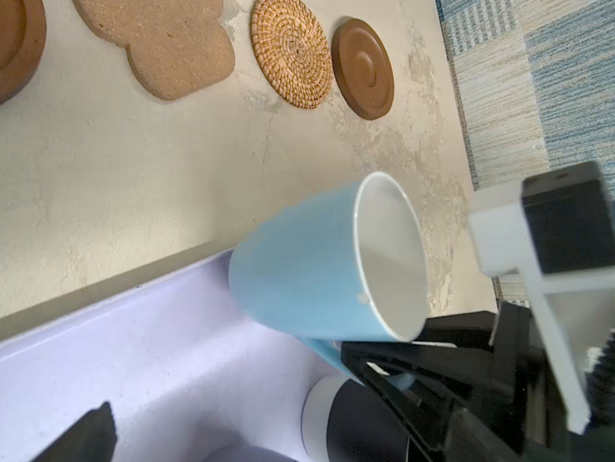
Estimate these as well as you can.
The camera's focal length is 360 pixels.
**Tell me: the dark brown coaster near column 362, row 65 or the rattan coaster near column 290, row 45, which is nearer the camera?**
rattan coaster

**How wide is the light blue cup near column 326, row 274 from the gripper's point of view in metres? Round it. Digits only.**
0.08

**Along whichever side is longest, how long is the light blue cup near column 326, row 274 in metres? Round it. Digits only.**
0.11

